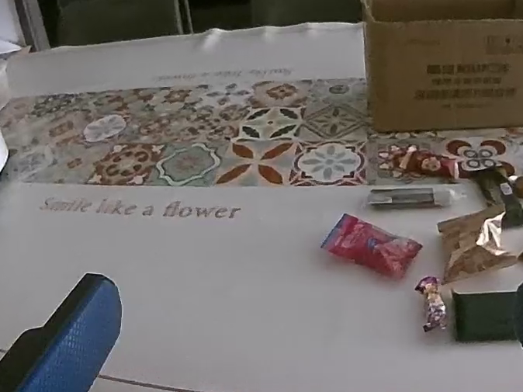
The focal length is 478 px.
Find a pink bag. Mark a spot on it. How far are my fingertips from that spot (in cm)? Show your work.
Where the fingertips would meet: at (315, 267), depth ≈ 13.1 cm
Pink bag: at (370, 245), depth ≈ 41.5 cm
Forward = object depth − fingertip depth = 41.5 − 13.1 = 28.4 cm
Right of the fingertips ≈ 4.7 cm
Down from the fingertips ≈ 5.5 cm
Total distance = √(forward² + right² + down²) = √(28.4² + 4.7² + 5.5²) = 29.3 cm
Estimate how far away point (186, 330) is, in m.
0.372
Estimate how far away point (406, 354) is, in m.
0.337
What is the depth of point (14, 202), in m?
0.547
